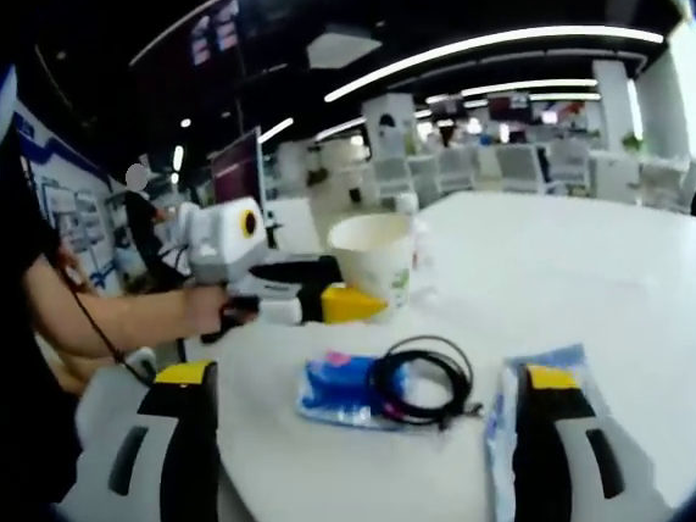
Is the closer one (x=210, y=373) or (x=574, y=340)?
(x=210, y=373)

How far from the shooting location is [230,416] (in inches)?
10.82

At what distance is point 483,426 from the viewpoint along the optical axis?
0.19 metres

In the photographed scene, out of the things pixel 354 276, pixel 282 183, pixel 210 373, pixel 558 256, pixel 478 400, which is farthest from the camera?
pixel 282 183

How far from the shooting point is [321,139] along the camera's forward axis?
5167 mm

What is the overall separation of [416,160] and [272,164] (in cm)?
353.5

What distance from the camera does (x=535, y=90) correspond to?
3565 mm

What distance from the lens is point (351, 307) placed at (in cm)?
19.4

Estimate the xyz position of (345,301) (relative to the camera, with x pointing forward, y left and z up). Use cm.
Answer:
(19.2, 0.2, -3.1)

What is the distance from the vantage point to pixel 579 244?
40.9 cm

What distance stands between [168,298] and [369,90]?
5.83 m

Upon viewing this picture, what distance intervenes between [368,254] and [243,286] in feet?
0.36

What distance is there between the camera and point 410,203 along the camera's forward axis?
37.2 centimetres

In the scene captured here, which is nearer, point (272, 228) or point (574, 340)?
point (574, 340)

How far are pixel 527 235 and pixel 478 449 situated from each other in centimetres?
53.5

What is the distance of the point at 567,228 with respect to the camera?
19.39 inches

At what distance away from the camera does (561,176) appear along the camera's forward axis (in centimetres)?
201.3

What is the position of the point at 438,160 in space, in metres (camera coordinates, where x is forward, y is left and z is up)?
(2.722, -1.043, 1.174)

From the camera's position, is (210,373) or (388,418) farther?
(388,418)

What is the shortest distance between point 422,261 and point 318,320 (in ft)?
0.78

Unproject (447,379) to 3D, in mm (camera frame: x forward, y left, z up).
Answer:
(261, -114, -139)

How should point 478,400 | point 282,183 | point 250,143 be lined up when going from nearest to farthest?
point 478,400 → point 250,143 → point 282,183

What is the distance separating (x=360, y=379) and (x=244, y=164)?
1.928 ft
